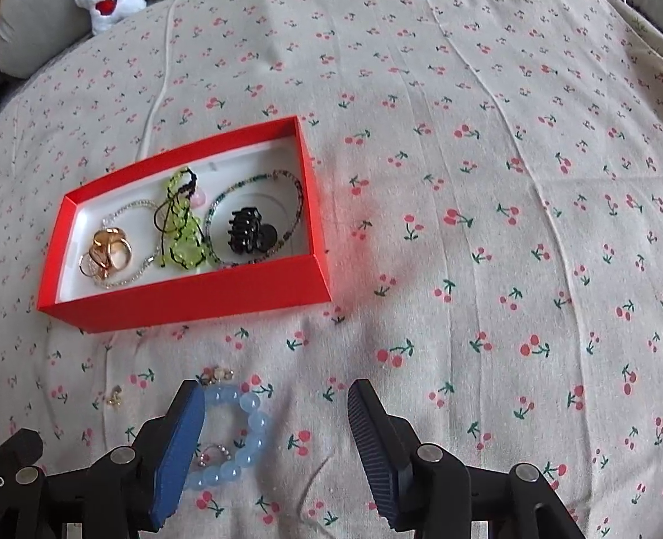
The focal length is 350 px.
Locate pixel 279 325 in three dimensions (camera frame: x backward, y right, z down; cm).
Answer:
(-18.8, -2.9, 3.1)

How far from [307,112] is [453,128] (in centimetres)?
11.0

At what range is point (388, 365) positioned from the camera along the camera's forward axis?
6.65 inches

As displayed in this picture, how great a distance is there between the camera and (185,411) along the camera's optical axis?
0.087 m

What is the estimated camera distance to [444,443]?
150 millimetres

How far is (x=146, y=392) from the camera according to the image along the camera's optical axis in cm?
18.5

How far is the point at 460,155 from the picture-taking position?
21.7 cm

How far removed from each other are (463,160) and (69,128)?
446mm

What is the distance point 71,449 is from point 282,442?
0.539 ft

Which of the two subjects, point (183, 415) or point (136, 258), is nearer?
point (183, 415)

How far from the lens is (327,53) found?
0.281 meters

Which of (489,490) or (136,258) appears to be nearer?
(489,490)

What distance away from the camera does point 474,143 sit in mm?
218

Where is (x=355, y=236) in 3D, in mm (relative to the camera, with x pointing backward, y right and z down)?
(-205, 15, -20)

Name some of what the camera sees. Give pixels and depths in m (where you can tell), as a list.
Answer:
- small silver ring [212, 453]
- dark thin-bead bracelet [288, 202]
- tiny gold charm [218, 372]: 0.182 m

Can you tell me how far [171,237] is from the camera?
181 millimetres

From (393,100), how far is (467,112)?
5.7 cm

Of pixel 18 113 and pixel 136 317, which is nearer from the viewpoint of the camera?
pixel 136 317
